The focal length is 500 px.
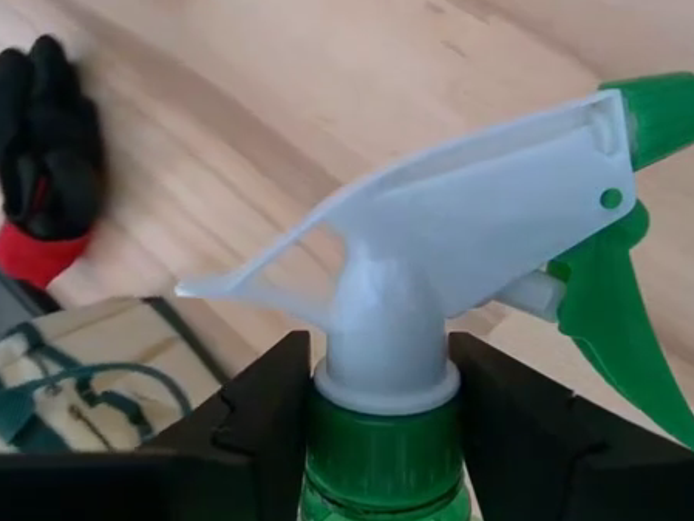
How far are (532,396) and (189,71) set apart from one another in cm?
31.7

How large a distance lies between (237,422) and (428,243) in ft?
0.130

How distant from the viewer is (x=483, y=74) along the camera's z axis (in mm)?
241

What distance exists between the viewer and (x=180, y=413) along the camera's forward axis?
1.049 feet

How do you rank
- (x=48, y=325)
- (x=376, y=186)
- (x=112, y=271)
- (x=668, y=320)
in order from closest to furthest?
(x=376, y=186), (x=668, y=320), (x=48, y=325), (x=112, y=271)

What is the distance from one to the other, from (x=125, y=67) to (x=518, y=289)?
1.153 feet

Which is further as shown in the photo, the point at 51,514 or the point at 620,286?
the point at 620,286

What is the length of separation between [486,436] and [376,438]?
0.062 feet

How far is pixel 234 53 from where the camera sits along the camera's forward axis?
1.002ft

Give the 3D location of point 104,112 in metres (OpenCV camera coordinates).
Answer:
(-0.182, -0.111, 0.372)

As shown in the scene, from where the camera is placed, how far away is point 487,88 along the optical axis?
24.2cm

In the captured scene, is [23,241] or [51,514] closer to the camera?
[51,514]

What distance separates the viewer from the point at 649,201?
0.727ft

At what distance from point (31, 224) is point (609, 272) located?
0.391 metres

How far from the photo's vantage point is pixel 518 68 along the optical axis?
0.233m

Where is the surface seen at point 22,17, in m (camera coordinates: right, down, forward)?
(-0.257, -0.192, 0.391)

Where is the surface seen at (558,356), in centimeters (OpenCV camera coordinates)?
(10.8, 4.9, 25.6)

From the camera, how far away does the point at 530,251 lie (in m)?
0.082

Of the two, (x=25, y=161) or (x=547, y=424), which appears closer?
(x=547, y=424)

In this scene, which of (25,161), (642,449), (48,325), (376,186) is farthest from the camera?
(25,161)

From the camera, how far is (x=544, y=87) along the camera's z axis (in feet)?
0.756

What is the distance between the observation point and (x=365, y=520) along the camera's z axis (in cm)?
8.2

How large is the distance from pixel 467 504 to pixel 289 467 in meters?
0.034
